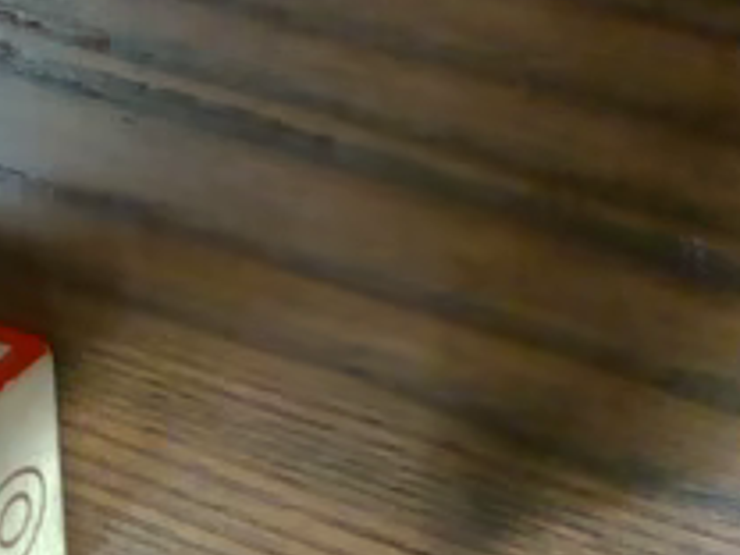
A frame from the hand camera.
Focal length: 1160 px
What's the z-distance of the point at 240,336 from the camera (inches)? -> 4.1 in
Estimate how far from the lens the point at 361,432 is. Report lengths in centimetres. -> 10.3 cm
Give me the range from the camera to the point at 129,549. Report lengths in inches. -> 4.7 in
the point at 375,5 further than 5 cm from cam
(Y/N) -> Y
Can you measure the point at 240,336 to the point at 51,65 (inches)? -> 1.1 in
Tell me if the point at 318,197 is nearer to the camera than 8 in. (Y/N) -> Y
